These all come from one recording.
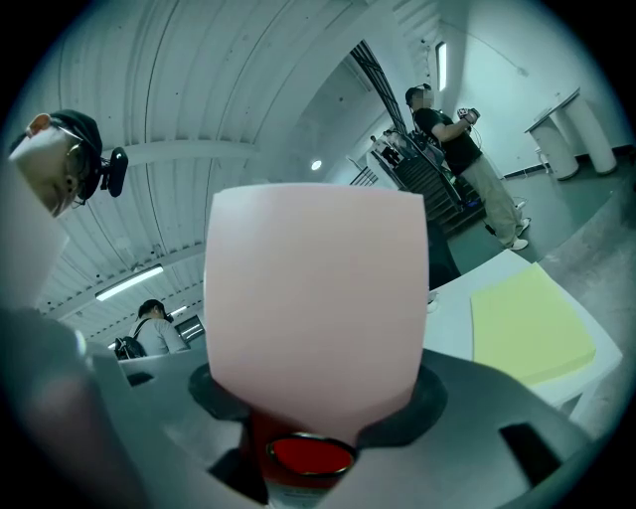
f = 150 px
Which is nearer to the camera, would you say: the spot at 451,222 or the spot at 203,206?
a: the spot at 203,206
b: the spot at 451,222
a

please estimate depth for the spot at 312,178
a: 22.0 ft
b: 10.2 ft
a

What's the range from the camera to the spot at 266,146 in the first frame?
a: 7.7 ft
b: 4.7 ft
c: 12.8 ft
b

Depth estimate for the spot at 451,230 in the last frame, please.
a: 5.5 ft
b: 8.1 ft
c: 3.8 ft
b

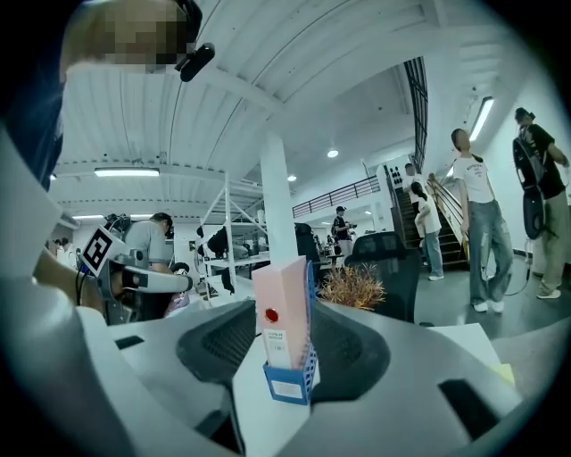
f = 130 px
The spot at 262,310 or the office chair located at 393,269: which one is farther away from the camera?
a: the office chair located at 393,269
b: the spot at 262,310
a

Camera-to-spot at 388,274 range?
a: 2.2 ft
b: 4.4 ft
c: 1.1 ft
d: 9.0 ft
a

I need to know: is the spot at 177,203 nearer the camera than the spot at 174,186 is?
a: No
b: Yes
a

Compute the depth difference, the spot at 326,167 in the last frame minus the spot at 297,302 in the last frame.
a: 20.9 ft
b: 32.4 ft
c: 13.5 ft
a

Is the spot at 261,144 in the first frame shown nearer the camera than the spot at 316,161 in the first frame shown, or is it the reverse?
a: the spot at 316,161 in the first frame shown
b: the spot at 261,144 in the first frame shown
b

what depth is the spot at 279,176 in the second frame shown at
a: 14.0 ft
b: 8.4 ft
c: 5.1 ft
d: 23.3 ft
c

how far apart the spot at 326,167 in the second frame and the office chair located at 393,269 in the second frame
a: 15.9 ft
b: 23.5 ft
b

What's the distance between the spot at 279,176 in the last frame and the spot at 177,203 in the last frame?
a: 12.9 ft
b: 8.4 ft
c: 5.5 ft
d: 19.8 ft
a

